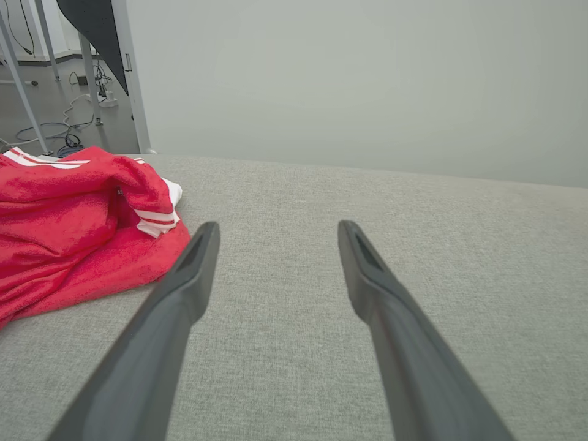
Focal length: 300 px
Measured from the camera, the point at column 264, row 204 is 0.339 meters away.
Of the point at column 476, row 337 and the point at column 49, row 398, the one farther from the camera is the point at column 476, row 337.
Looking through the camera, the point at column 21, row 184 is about 0.205 meters away.
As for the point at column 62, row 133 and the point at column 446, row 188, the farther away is the point at column 62, row 133.
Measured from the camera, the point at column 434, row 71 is 0.584 meters away.
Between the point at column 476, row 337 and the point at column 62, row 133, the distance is 1.662 meters.
